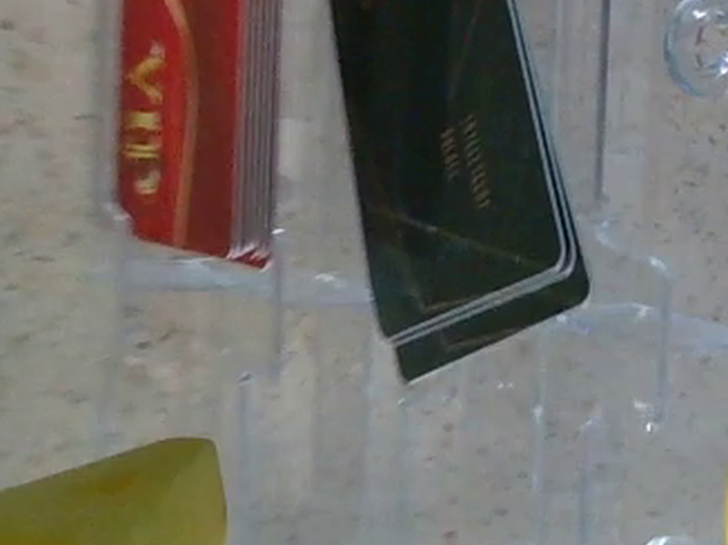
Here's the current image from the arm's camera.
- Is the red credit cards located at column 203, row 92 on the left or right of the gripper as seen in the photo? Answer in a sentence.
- To line up with the red credit cards located at column 203, row 92, the gripper must shift left.
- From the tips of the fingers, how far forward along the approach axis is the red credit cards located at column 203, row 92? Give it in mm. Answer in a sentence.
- Counting only the direction the gripper points, the red credit cards located at column 203, row 92 is ahead of the jaw tips by 77 millimeters.
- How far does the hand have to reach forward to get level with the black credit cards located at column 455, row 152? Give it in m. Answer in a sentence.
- In the gripper's forward direction, the gap from the tips to the black credit cards located at column 455, row 152 measures 0.054 meters.
